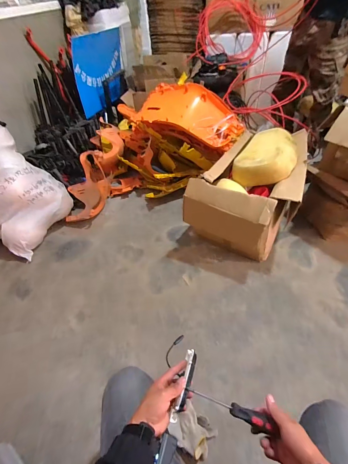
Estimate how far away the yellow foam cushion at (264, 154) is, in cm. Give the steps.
Opposite edges: (233, 160), (297, 160)
Actual size parallel to the image plane ~ 31.0 cm
Size in the image = 297 - 233 = 64 px
Focal length ~ 240 px
Distance = focal length * actual size / size in the image = 240 * 31.0 / 64 = 116.2 cm
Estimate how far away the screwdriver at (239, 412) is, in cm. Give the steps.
Opposite edges: (189, 390), (279, 437)
Actual size parallel to the image plane ~ 21.7 cm
Size in the image = sqrt((279 - 189)**2 + (437 - 390)**2) = 102 px
Distance = focal length * actual size / size in the image = 240 * 21.7 / 102 = 51.1 cm
